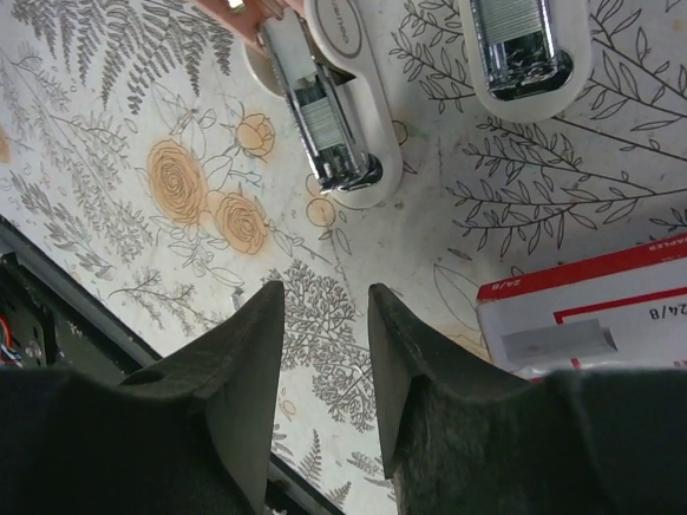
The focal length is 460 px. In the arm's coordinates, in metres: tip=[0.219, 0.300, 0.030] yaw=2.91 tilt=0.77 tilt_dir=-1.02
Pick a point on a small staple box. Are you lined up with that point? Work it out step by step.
Small staple box: at (623, 308)
Spot straight below the gripper: (362, 269)
Gap right in the picture ~ 0.079 m
Gap up in the picture ~ 0.017 m, ignoring height (the point only appears below the landing spot because of the viewpoint)
Picture right, in the arm's axes = (cos(yaw), sin(yaw)) = (cos(2.91), sin(2.91)) = (-0.973, 0.230)
Picture up, in the arm's axes = (-sin(yaw), cos(yaw)) = (-0.230, -0.973)
Move = gap right * picture right + gap up * picture up = 0.079 * (-0.973, 0.230) + 0.017 * (-0.230, -0.973) = (-0.081, 0.002) m
New position = tip + move = (0.219, 0.300) + (-0.081, 0.002) = (0.138, 0.302) m
Length of the move = sqrt((-0.081)**2 + 0.002**2) = 0.081 m
Lined up (within 0.02 m)? 0.081 >= 0.02, so no
